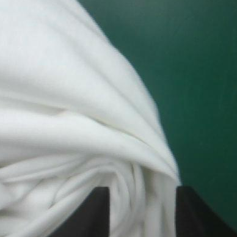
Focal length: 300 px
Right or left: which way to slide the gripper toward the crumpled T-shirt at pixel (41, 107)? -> Easy: left.
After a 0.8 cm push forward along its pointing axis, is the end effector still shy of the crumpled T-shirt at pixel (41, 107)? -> Yes.
